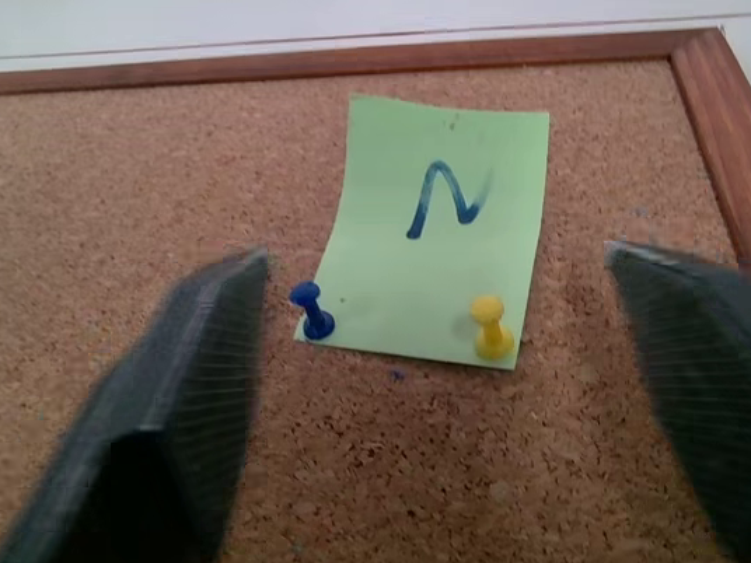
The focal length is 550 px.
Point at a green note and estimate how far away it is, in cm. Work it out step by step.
Location: (400, 276)
Edges: (336, 216), (536, 243)
Size in the image = √((536 − 336)² + (243 − 216)²) = 202 px
Physical size ≈ 5.3 cm
Distance from the camera = focal length × physical size / size in the image = 550 × 5.3 / 202 = 14.4 cm
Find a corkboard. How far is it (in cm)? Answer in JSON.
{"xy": [76, 202], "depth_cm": 17.7}
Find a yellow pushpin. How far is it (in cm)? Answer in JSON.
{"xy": [493, 339], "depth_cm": 11.1}
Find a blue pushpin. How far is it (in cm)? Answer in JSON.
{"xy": [318, 321], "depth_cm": 12.2}
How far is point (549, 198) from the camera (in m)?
0.146
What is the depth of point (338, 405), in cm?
11.3
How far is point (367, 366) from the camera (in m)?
0.119
